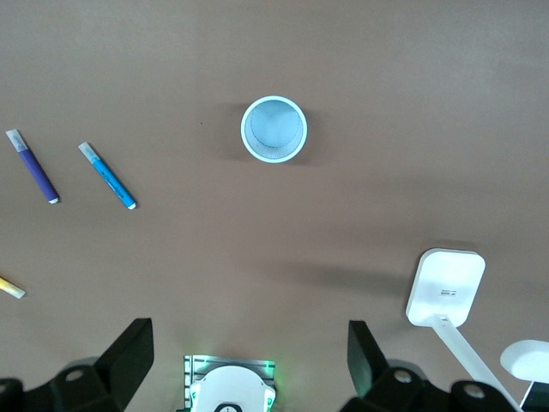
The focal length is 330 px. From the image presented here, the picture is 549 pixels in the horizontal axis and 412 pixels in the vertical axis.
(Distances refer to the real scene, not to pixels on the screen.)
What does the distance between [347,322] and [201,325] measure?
0.300 metres

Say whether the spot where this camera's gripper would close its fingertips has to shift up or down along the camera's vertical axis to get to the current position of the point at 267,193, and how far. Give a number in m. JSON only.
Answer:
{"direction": "up", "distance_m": 0.084}

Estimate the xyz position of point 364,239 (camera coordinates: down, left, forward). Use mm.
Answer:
(60, -163, 612)

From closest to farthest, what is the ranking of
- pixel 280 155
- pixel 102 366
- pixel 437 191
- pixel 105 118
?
pixel 102 366 → pixel 280 155 → pixel 105 118 → pixel 437 191

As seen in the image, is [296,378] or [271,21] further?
[296,378]

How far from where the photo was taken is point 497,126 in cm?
54.2

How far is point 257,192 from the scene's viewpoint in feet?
1.907

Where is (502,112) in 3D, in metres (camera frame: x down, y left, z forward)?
(-0.155, -0.366, 0.534)

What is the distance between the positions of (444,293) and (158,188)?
566 millimetres

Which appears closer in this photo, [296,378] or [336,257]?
[336,257]

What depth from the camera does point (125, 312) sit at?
668mm

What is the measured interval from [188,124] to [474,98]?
0.463 m

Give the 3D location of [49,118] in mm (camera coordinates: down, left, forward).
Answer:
(-146, 372, 537)

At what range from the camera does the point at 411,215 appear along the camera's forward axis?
23.42 inches

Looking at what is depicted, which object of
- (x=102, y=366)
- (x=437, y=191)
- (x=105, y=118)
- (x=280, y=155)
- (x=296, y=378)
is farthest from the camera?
(x=296, y=378)

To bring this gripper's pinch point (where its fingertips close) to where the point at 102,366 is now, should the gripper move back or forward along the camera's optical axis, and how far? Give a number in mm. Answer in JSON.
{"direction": "back", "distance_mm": 50}

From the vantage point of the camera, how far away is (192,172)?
569 millimetres

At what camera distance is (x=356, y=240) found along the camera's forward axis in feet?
2.010

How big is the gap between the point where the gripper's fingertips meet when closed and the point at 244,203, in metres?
0.432

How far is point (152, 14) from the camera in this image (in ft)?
1.597

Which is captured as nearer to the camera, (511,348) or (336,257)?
(336,257)

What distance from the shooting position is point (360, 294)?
653mm

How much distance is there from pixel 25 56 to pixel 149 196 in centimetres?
28.0

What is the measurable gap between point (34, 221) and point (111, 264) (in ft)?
0.504

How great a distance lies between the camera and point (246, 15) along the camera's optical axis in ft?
1.598

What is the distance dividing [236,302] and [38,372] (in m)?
0.479

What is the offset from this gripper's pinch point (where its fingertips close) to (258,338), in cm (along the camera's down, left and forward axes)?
(21.4, 2.7, 52.7)
